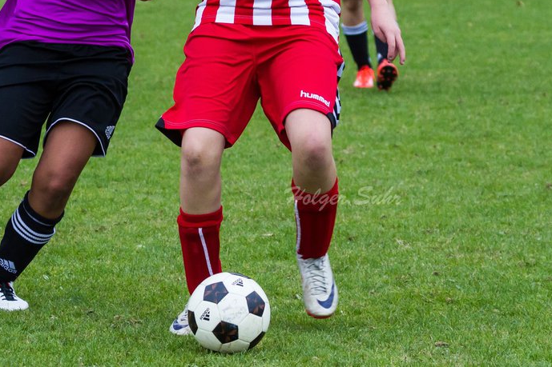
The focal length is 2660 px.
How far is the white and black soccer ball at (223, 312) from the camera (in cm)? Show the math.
Endpoints: (186, 310), (270, 310)
Real size ≈ 25.5 cm
Size in the image = 270 − 186 = 84 px
Depth = focal length × real size / size in the image = 2660 × 25.5 / 84 = 807.5 cm
